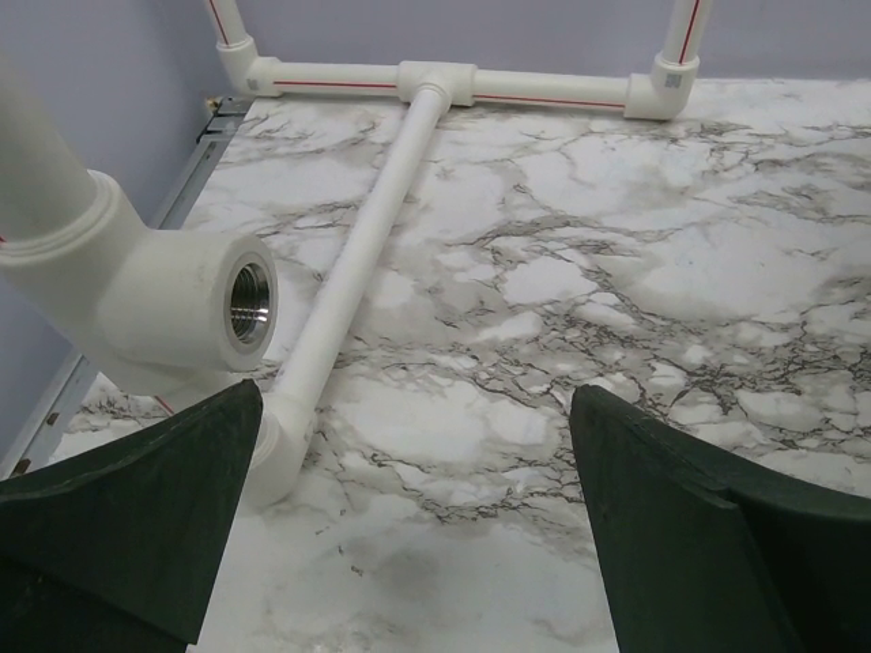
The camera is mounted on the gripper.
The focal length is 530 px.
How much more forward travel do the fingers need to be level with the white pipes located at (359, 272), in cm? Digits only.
15.8
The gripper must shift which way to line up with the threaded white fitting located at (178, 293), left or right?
left
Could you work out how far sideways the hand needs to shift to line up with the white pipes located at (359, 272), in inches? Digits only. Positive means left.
1.7
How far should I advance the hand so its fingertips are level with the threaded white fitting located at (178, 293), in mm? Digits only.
8
